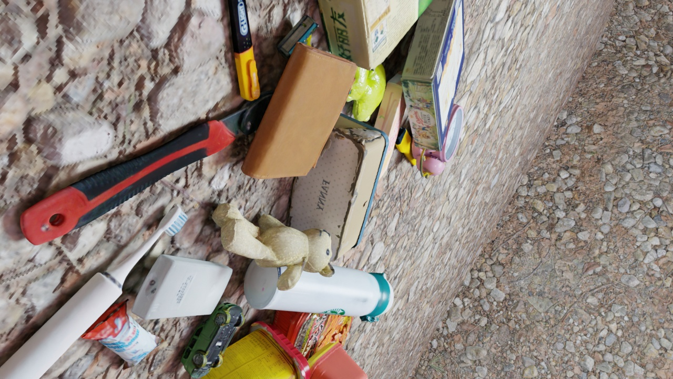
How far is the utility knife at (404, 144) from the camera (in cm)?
86.0
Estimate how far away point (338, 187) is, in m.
0.560
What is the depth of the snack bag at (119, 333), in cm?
43.6
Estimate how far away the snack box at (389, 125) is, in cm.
69.4
